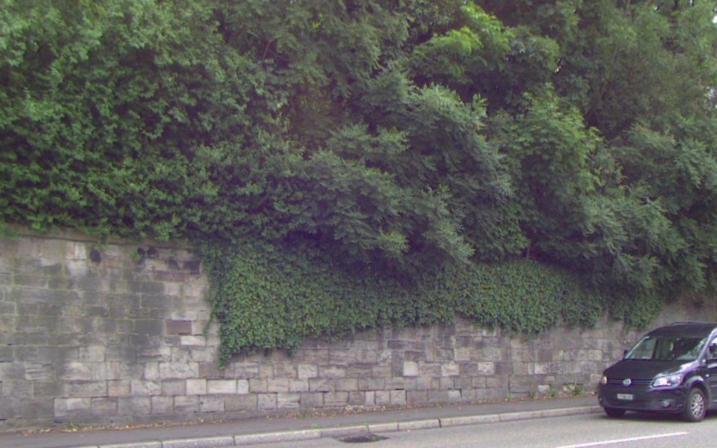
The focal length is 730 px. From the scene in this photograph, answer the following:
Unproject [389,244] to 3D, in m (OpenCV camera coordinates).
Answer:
(0.54, 0.36, 13.12)

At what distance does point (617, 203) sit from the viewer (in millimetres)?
17818

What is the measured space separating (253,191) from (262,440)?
4.19 meters

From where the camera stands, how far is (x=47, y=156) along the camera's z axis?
1067cm

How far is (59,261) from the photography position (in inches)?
424

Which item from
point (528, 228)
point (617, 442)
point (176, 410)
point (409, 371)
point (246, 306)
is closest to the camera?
point (617, 442)

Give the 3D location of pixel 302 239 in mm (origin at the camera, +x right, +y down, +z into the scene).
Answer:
(-1025, 273, 13125)

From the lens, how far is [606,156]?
17889 mm

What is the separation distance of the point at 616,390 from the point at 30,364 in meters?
11.1

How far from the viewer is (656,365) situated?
14113mm

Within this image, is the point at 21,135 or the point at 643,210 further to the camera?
the point at 643,210

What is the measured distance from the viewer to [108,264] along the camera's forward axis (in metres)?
11.2

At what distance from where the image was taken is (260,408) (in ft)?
40.1

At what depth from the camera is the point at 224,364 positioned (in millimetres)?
12027

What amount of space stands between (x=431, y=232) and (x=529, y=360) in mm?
4884

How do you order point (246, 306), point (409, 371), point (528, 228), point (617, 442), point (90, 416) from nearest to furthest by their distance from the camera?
point (617, 442)
point (90, 416)
point (246, 306)
point (409, 371)
point (528, 228)

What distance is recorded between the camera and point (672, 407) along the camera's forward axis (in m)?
15.0

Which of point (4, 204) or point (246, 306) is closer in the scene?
point (4, 204)

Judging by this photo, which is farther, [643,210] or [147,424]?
[643,210]

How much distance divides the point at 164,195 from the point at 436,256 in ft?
19.4

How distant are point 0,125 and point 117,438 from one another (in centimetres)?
466

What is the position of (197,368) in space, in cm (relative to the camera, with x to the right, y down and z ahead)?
(-269, 230, 1175)

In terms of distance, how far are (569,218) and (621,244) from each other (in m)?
2.59
